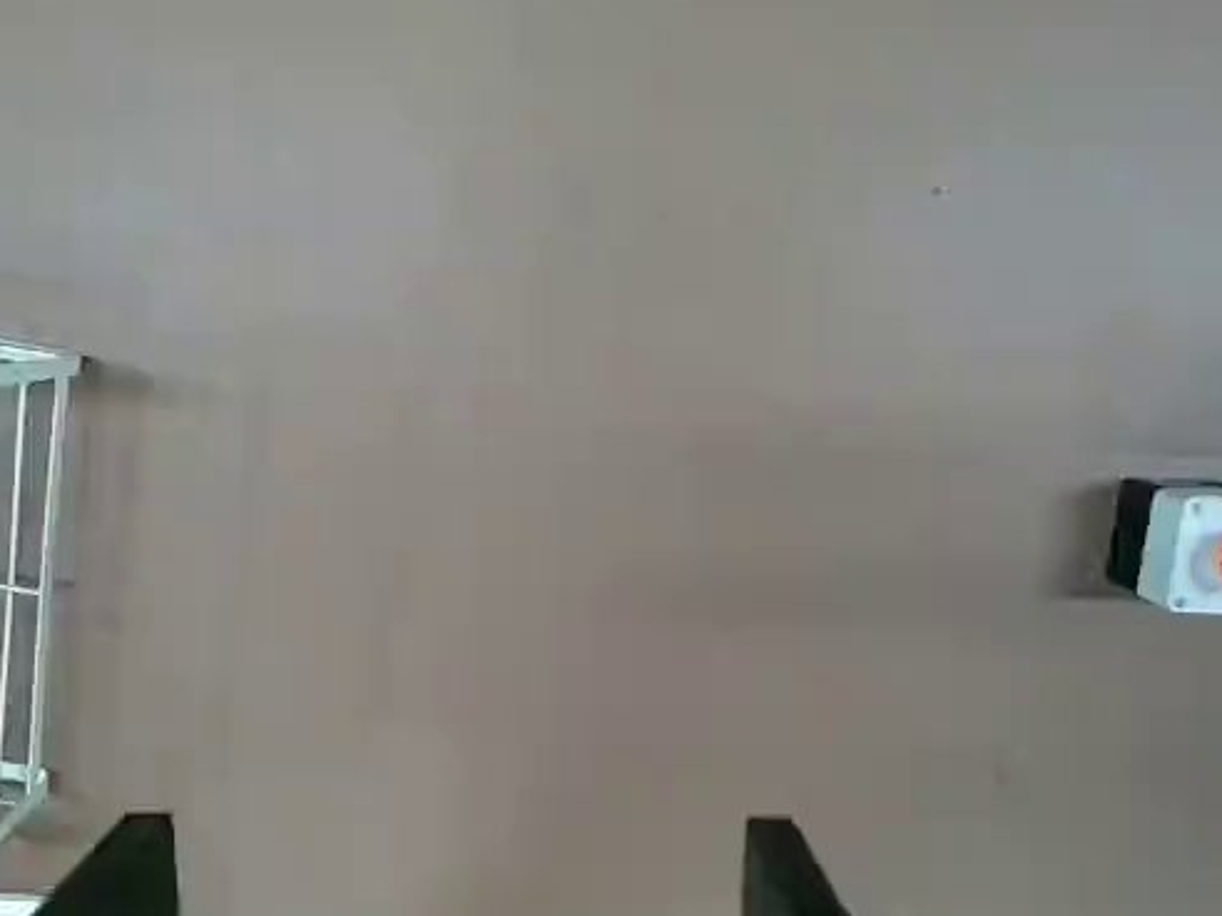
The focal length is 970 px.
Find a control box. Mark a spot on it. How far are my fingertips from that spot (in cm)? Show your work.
Where the fingertips would meet: at (466, 832), depth ~ 15.6 cm
Control box: at (1210, 546), depth ~ 56.3 cm
Forward = object depth - fingertip depth = 56.3 - 15.6 = 40.7 cm
Right of the fingertips ~ 41.6 cm
Down from the fingertips ~ -3.5 cm
Straight-line distance = sqrt(forward**2 + right**2 + down**2) = sqrt(40.7**2 + 41.6**2 + (-3.5)**2) = 58.3 cm
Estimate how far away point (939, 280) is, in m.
0.599
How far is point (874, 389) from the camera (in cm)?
61.4
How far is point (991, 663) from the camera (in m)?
0.652
